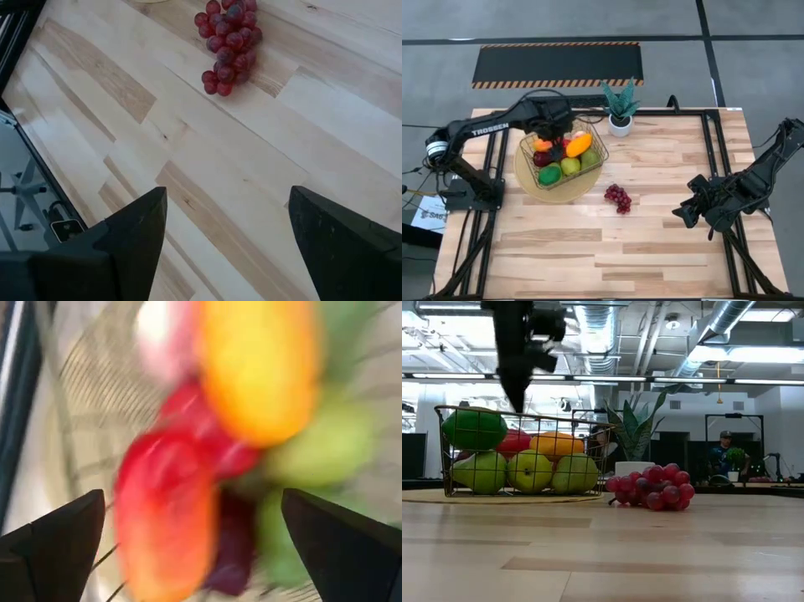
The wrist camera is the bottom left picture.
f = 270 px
Q: Move the jaws to point at the red-orange fruit seen at (158, 509): how far each way?
A: 0.015 meters left, 0.020 meters down
Q: Estimate how much forward motion is left before the fingertips draw level with the red-orange fruit seen at (158, 509).
A: 0.026 meters
